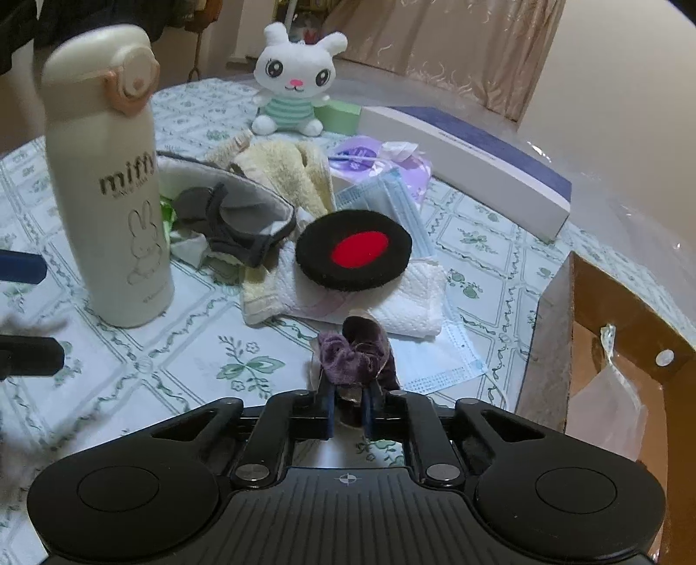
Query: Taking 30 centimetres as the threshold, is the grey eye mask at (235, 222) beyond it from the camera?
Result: no
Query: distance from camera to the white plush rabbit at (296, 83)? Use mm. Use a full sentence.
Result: From the viewpoint of this photo, the white plush rabbit at (296, 83) is 391 millimetres away.
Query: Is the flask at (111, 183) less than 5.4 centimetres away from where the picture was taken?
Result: no
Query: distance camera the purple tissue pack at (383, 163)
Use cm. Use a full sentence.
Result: Seen from the camera, the purple tissue pack at (383, 163) lies at a depth of 25.5 centimetres.
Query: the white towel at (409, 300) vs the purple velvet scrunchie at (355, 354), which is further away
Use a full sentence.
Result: Of the white towel at (409, 300) and the purple velvet scrunchie at (355, 354), the one sitting further away is the white towel.
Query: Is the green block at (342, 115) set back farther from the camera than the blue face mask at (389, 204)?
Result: yes
